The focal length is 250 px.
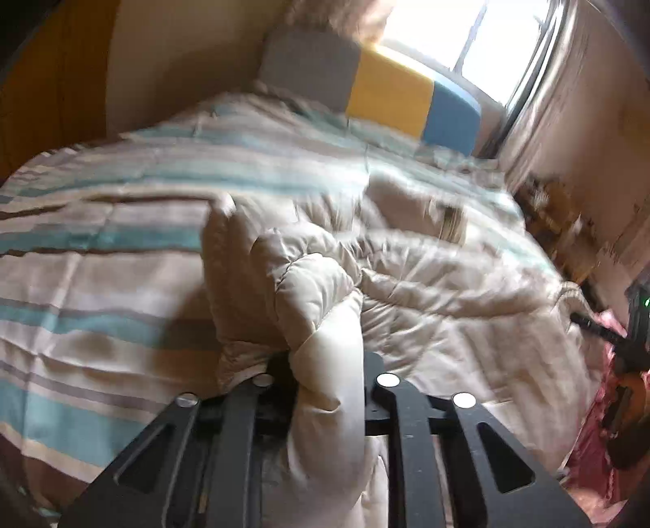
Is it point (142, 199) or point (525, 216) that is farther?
point (525, 216)

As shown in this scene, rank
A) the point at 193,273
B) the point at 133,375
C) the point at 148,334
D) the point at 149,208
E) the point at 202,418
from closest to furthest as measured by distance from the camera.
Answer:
1. the point at 202,418
2. the point at 133,375
3. the point at 148,334
4. the point at 193,273
5. the point at 149,208

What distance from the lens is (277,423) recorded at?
2.62 inches

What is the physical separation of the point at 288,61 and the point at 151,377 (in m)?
1.018

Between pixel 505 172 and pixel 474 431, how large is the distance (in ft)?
5.775

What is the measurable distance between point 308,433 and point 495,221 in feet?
2.454

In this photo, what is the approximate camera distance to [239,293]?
116 millimetres

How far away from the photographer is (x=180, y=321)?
170 millimetres

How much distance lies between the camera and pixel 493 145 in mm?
1240

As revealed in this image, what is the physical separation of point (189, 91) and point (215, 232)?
4.100 feet

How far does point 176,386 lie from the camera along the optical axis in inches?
5.48

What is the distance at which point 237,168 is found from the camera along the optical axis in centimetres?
33.1

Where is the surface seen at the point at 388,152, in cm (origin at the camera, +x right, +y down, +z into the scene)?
(23.9, -46.7, 88.4)

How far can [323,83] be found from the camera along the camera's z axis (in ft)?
2.495

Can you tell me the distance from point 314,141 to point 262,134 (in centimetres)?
13.5

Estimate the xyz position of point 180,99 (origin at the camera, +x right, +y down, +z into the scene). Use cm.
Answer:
(-70.3, -83.1, 84.1)

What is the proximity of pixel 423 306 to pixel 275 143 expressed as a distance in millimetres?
475

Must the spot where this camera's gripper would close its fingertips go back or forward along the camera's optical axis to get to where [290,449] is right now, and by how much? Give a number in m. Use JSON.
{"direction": "back", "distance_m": 0.068}

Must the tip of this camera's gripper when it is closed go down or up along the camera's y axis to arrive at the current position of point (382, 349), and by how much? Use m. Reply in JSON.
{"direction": "down", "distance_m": 0.023}

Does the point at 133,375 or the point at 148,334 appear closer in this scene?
the point at 133,375

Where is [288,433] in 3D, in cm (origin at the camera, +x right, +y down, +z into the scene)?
(-1.2, 5.1, 6.6)

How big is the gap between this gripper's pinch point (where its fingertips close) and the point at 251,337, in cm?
3.9

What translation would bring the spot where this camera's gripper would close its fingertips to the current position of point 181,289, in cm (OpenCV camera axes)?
(-12.2, -2.0, 5.6)

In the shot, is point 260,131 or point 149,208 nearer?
point 149,208

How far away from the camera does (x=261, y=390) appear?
2.88 inches

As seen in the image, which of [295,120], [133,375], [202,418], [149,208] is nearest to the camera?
[202,418]

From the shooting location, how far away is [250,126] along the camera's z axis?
514mm
